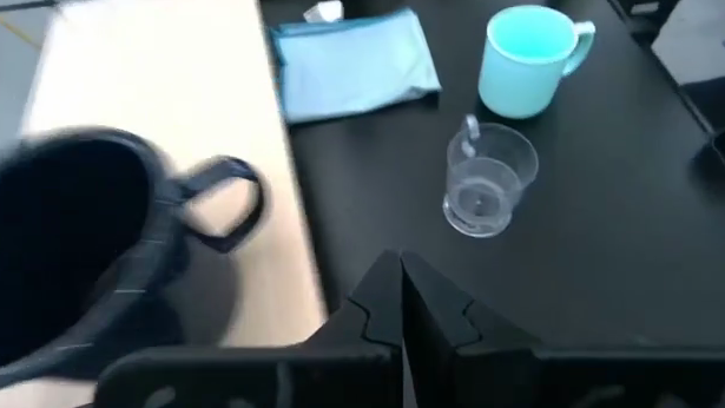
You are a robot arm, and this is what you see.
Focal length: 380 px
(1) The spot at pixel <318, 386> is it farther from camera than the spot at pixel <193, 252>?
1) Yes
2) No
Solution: 2
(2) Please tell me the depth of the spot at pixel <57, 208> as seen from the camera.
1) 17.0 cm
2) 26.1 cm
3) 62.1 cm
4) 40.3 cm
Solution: 1
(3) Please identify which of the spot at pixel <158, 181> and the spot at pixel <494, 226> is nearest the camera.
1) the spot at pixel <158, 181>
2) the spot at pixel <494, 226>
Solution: 1
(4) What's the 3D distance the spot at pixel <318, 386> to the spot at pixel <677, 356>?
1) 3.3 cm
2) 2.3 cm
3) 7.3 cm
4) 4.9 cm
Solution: 1
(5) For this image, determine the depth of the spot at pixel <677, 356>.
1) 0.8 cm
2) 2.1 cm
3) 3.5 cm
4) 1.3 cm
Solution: 3
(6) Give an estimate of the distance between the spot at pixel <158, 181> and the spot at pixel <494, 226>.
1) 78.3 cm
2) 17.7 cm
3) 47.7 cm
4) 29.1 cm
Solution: 4
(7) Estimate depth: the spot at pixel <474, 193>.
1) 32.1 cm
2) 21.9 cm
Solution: 1
